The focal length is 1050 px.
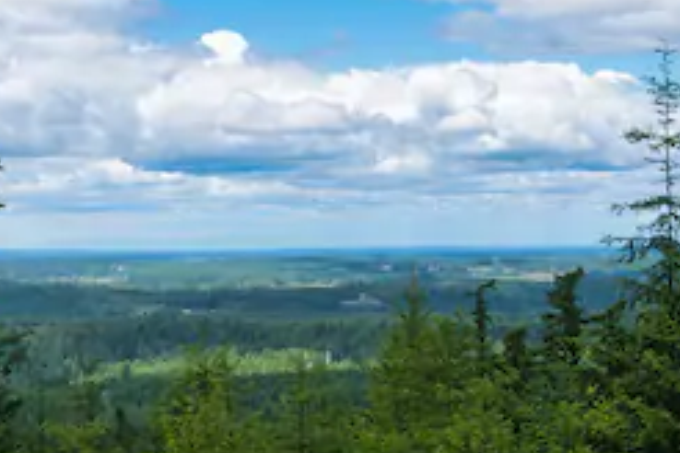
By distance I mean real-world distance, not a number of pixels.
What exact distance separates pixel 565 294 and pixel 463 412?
55.2ft

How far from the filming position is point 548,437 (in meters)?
16.9

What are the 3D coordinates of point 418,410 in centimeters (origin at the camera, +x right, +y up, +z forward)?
(198, -464, 2662)

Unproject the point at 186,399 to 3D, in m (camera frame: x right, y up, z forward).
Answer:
(-3.19, -3.58, 21.80)

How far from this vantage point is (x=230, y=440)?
18.0 m

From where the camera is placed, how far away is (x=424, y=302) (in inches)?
1310

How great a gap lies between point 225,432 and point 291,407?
337 inches

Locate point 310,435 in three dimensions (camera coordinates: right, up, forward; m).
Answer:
(-0.71, -5.06, 25.57)

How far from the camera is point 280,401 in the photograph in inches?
1141

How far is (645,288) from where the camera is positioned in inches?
824

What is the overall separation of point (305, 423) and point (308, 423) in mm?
75

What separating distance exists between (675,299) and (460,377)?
8492 millimetres

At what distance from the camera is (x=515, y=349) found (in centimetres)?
3876

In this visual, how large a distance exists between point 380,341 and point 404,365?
4.32 m

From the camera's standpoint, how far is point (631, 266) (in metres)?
21.5

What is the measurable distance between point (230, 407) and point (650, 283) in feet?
35.4

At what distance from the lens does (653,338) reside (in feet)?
61.6

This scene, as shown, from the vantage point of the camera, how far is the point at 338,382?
36.5 m
